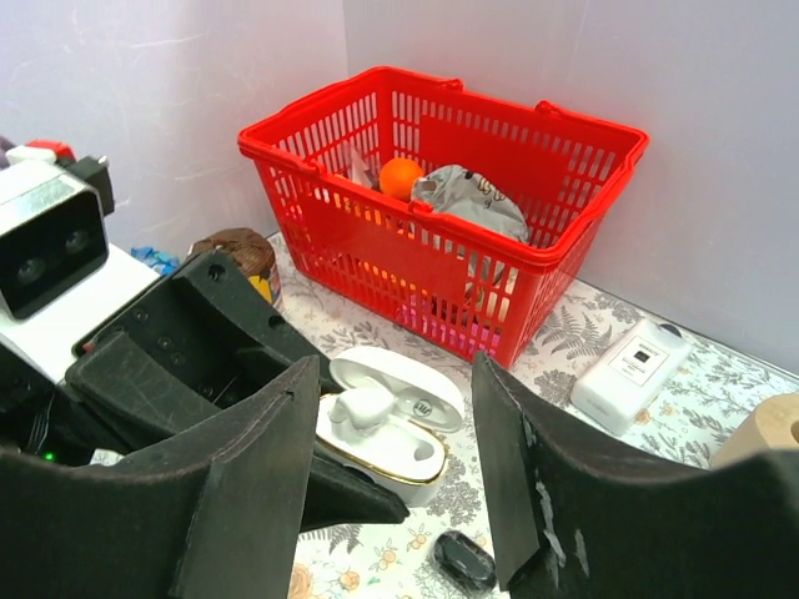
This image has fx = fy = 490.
Sideways distance, fingertips to the white earbud at (367,408)?

Left by 0.010 meters

How far would my fingertips travel in a straight line to get to the glossy white plastic charging case at (401,454)?
(A) 0.020 meters (B) 0.151 meters (C) 0.077 meters (D) 0.039 meters

(D)

